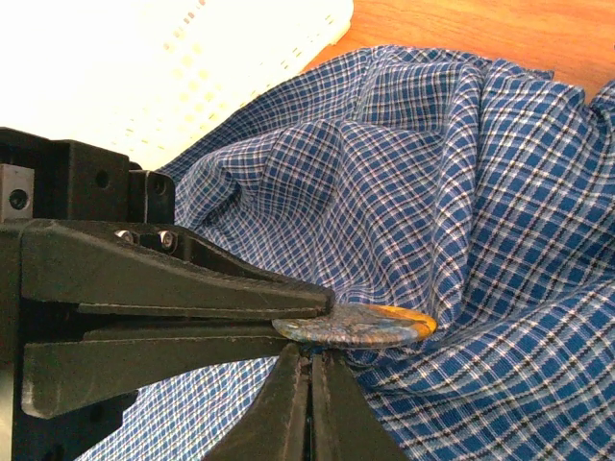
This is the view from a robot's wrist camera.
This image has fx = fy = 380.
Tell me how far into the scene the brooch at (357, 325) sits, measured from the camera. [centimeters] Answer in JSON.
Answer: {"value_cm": 10}
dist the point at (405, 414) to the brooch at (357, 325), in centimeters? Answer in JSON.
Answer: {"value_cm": 4}
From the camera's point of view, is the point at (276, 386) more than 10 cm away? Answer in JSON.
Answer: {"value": false}
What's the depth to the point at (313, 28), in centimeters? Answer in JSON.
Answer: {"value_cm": 25}
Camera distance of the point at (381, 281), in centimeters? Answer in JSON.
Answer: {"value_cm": 15}
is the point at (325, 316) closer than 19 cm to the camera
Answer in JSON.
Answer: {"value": true}
